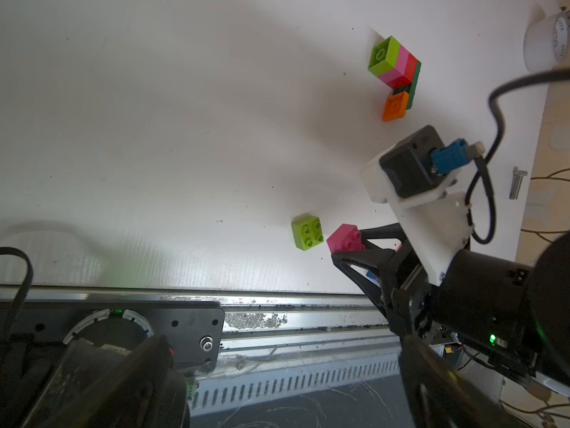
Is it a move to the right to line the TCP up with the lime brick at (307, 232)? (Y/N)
Y
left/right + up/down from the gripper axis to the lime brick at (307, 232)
It's 3.0 centimeters right and 6.2 centimeters down in the gripper's frame.
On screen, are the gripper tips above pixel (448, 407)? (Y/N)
Y.
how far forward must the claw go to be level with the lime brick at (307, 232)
18.6 centimeters from the fingertips.
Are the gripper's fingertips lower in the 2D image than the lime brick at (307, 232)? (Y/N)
Y.
